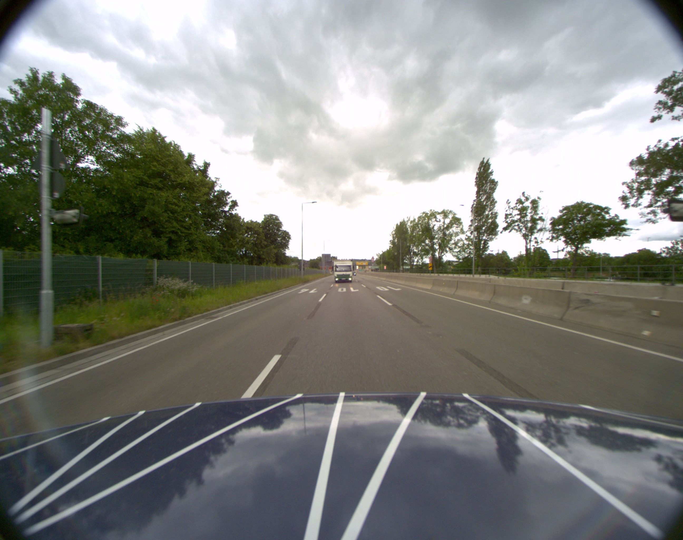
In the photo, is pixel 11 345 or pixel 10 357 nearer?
pixel 10 357

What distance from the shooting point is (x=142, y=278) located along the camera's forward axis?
10463 millimetres

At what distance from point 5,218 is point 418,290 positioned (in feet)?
74.3

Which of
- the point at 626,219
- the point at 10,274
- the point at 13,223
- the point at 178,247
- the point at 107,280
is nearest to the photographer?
the point at 10,274

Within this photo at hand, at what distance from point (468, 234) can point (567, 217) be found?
77.8 feet

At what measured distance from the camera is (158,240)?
16737 mm

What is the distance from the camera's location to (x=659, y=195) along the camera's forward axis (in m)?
17.7

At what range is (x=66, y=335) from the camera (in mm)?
4991

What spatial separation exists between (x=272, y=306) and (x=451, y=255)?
5993cm

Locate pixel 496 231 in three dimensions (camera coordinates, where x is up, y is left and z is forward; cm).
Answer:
(693, -2597, 4056)

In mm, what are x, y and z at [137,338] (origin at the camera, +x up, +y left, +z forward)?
(-1661, 5208, 6090)

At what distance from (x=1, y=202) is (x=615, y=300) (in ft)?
79.5

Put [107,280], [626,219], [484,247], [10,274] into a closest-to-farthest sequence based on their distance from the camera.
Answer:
[10,274] < [107,280] < [626,219] < [484,247]

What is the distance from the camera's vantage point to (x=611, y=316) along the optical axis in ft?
17.9

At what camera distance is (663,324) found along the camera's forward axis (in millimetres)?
4549

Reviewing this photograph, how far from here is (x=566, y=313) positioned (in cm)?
658

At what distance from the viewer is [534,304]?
25.4ft

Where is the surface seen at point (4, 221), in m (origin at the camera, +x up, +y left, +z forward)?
(2.35, 15.59, 11.06)

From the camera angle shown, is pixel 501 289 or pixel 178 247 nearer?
pixel 501 289

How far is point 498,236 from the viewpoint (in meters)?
42.0

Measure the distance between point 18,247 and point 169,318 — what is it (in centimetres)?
1398

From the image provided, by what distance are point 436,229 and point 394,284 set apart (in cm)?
4125
